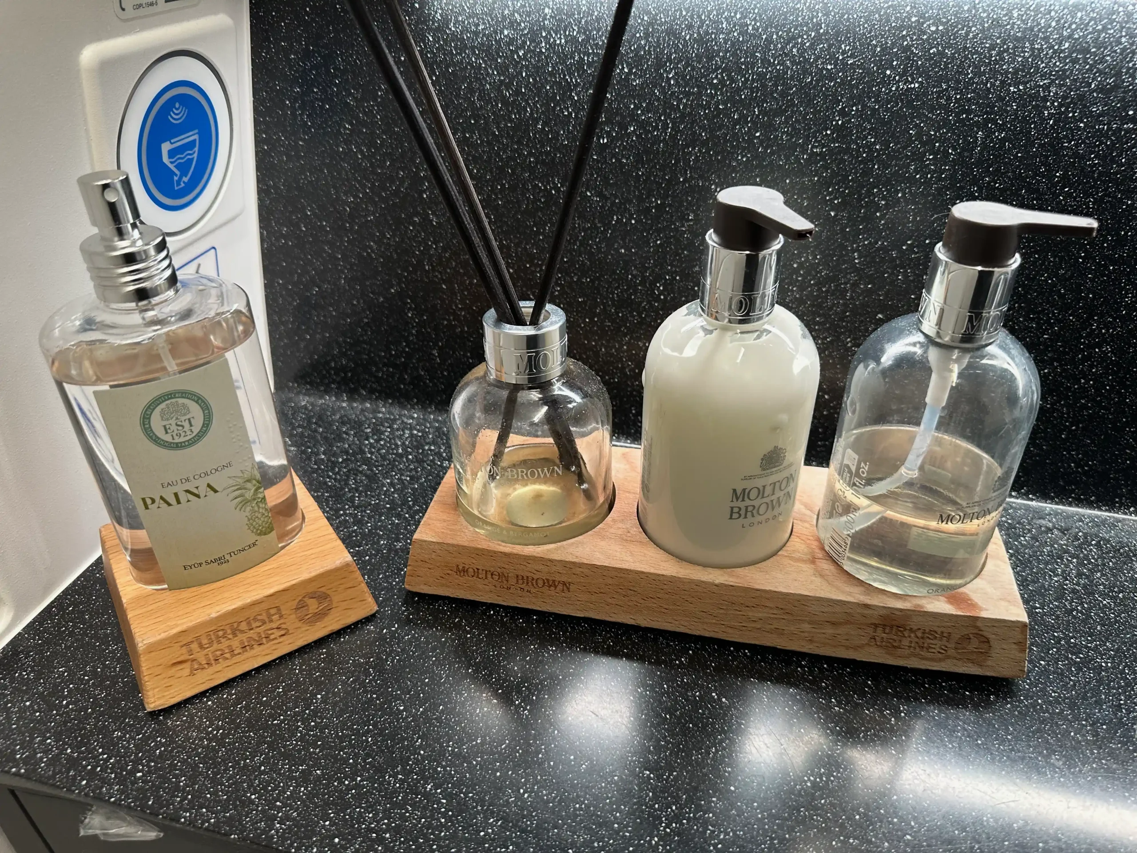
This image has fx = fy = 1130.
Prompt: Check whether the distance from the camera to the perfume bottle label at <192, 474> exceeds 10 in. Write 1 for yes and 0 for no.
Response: 1

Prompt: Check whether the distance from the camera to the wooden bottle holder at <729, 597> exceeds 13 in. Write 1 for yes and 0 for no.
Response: 1

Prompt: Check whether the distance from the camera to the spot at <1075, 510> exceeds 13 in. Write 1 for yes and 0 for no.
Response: 1

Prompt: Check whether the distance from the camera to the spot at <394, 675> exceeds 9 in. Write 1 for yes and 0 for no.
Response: 1

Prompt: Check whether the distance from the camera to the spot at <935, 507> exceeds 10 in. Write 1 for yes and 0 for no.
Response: 1

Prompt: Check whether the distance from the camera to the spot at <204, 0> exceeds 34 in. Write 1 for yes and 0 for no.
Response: 0

